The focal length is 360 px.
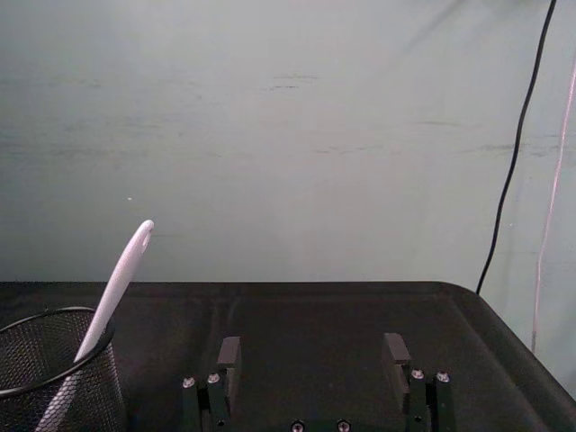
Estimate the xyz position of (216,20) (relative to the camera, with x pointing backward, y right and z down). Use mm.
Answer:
(-675, -136, -377)

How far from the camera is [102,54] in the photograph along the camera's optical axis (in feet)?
2.294

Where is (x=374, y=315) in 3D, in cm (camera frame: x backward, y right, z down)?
(-42.8, 10.6, 11.9)

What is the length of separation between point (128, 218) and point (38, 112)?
28.5 cm

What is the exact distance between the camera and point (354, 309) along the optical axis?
0.441 metres

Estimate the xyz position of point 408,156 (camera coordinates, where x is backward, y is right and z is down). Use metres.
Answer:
(-0.757, 0.258, -0.130)

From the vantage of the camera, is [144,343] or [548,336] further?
[548,336]

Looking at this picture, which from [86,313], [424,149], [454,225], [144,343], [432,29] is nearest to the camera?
[86,313]

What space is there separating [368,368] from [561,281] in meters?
0.779

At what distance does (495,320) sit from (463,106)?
1.583 feet

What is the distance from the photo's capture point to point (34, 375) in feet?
0.875

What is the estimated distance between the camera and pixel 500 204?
0.723 meters

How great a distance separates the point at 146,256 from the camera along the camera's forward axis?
846mm

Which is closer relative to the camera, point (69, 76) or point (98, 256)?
point (69, 76)

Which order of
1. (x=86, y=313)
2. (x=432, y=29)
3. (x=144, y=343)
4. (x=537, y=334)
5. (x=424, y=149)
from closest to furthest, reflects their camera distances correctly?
1. (x=86, y=313)
2. (x=144, y=343)
3. (x=432, y=29)
4. (x=424, y=149)
5. (x=537, y=334)

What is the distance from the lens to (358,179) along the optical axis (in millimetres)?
776

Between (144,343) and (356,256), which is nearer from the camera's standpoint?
(144,343)

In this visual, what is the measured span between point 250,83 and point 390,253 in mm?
490

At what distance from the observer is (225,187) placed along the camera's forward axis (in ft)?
2.580

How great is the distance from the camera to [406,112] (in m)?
0.727

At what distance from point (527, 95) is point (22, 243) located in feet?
3.763

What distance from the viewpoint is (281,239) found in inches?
32.51

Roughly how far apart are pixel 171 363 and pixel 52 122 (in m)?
0.646
